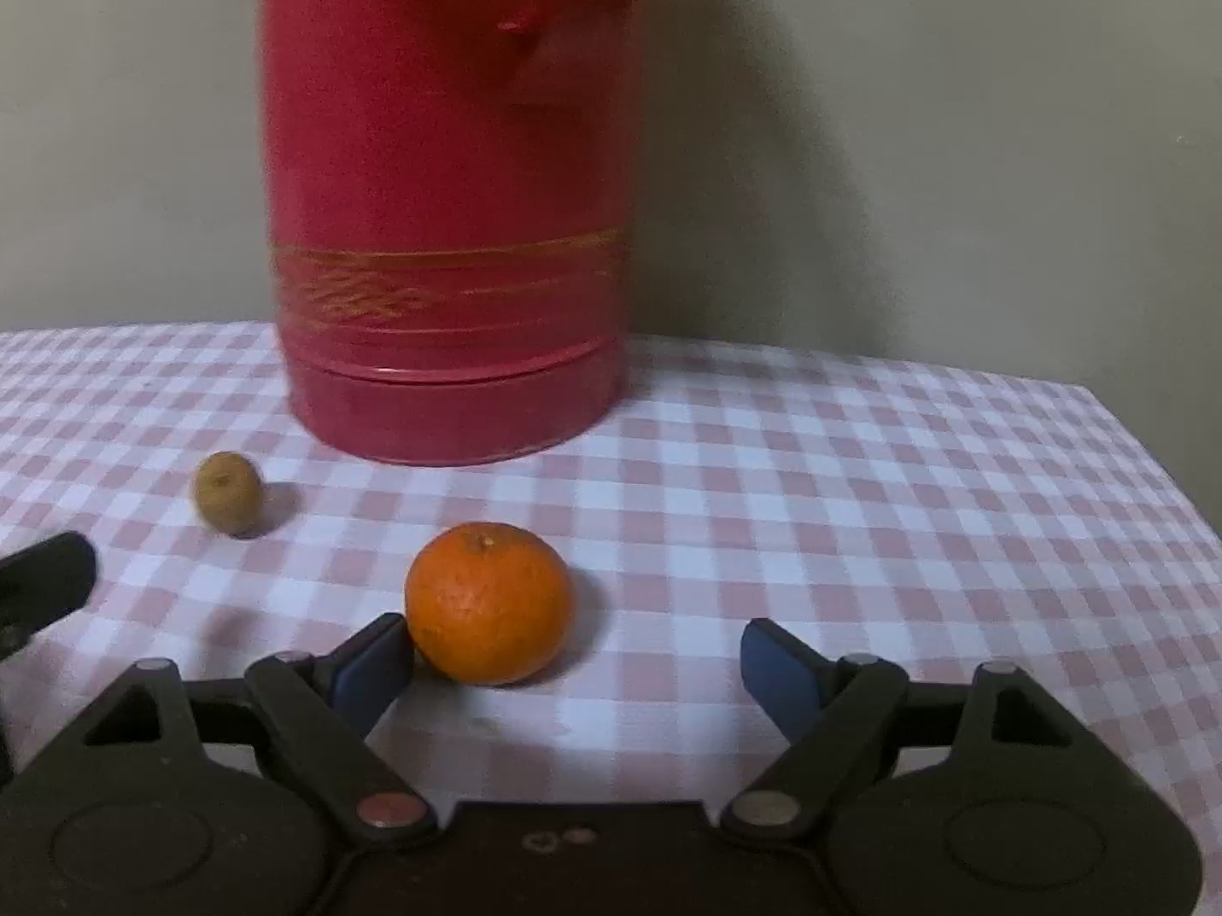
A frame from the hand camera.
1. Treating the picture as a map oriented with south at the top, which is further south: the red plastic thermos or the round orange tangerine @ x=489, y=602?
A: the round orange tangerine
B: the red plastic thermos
B
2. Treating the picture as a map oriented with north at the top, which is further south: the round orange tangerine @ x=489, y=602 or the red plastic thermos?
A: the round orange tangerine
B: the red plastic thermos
A
